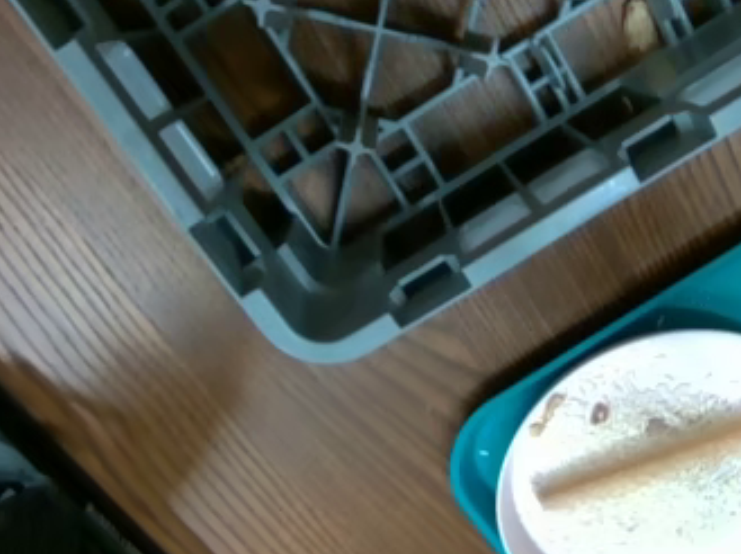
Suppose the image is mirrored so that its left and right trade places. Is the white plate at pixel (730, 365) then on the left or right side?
left
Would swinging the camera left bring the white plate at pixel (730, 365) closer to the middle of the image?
no
